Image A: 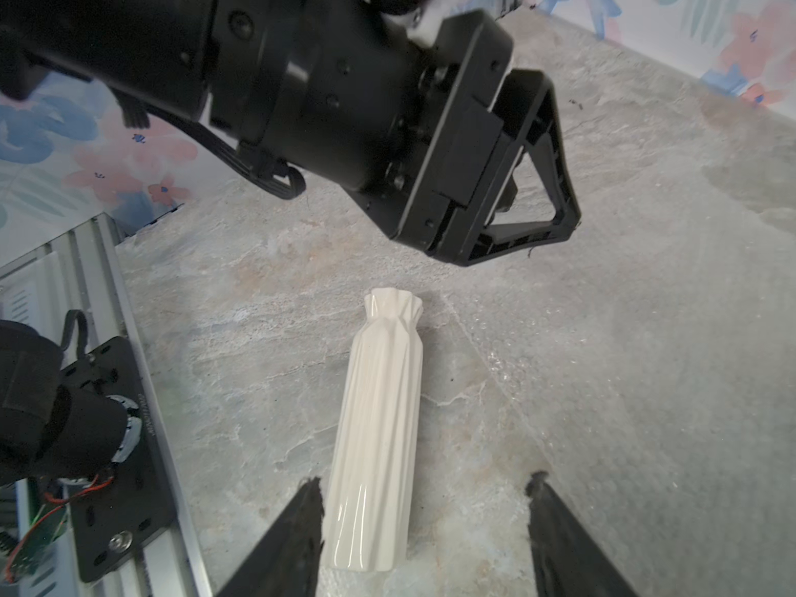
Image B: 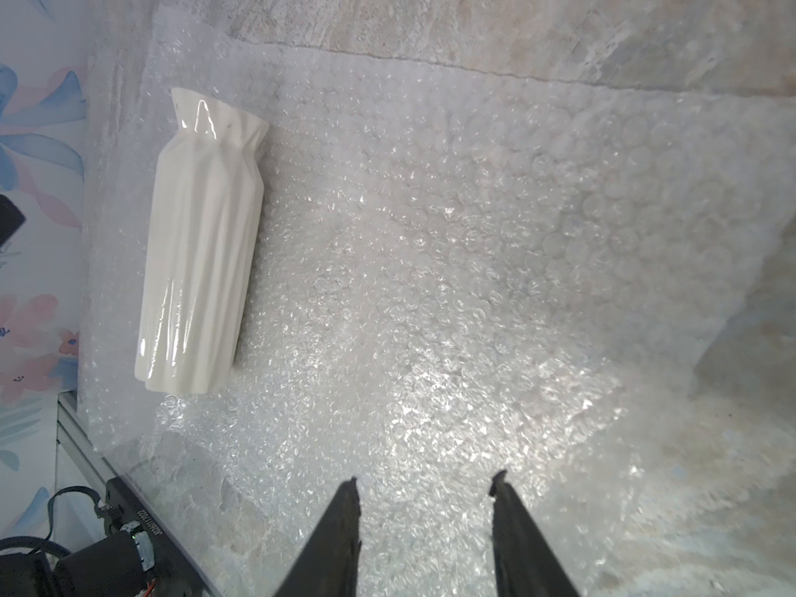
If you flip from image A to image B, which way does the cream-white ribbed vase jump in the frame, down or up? up
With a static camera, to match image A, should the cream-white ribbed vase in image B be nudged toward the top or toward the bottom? toward the bottom
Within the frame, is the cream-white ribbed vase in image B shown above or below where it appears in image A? above
